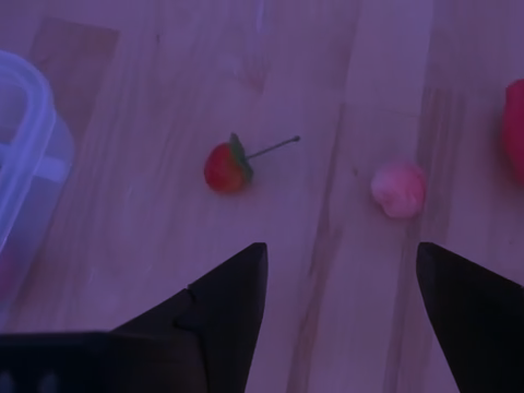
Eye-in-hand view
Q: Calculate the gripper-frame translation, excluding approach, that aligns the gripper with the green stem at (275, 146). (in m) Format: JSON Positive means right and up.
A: {"right_m": -0.032, "up_m": 0.015}
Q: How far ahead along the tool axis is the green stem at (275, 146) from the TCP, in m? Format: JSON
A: {"estimate_m": 0.103}
